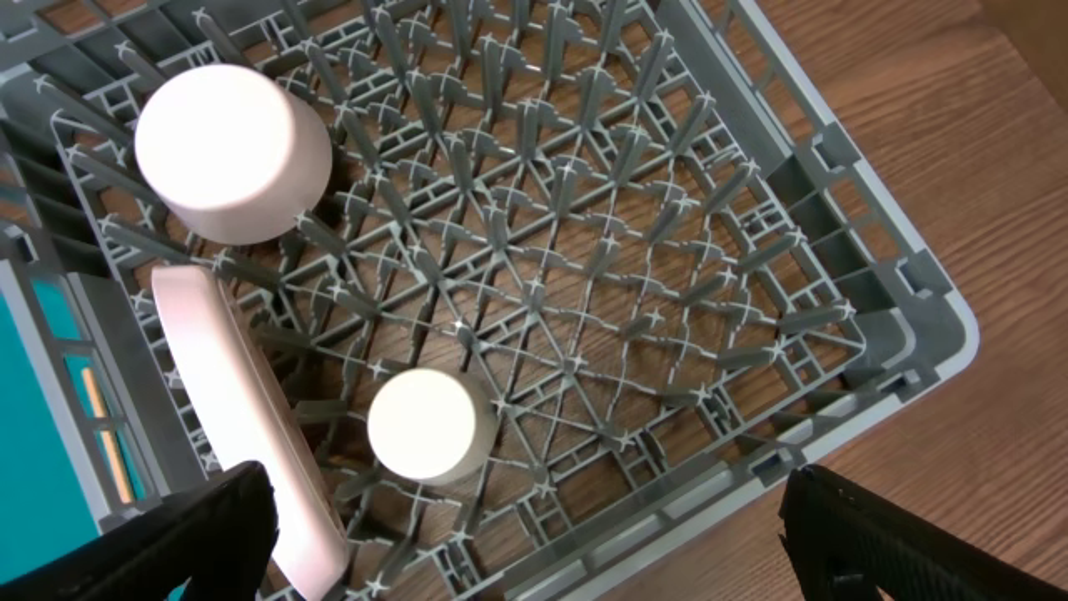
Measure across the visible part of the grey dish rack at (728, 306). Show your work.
True size ≈ 55.2 cm
Opposite edges: (77, 299), (962, 299)
Apparent size = 962 − 77 = 885 px
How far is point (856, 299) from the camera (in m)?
0.39
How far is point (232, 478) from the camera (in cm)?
8.4
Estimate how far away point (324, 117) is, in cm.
42.2
